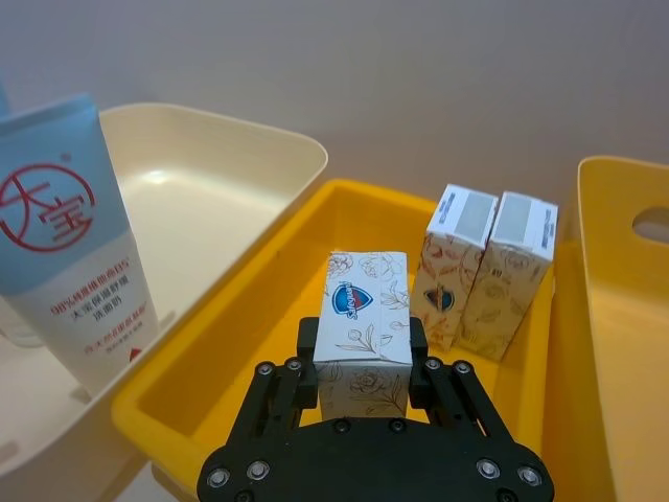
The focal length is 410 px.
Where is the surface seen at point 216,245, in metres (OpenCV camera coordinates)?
(-0.111, -0.005, 0.383)

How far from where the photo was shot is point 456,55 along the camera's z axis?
303mm

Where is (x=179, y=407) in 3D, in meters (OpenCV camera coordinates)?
(-0.083, 0.083, 0.216)

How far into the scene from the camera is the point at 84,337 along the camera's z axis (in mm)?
200

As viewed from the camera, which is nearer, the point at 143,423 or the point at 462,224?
the point at 143,423

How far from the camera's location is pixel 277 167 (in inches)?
16.31

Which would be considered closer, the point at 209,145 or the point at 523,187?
the point at 523,187

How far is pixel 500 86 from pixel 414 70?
0.215 ft

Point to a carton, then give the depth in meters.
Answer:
(361, 303), 0.161 meters

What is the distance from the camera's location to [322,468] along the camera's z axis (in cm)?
10.9

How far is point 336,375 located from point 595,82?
272 mm

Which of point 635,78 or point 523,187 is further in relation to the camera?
point 523,187

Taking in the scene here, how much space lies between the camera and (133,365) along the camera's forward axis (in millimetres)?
188

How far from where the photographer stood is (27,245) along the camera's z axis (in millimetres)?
170

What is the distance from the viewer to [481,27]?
0.286m

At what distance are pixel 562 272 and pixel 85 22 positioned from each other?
1.625 feet

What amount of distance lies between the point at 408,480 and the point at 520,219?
0.624 ft

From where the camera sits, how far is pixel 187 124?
432mm
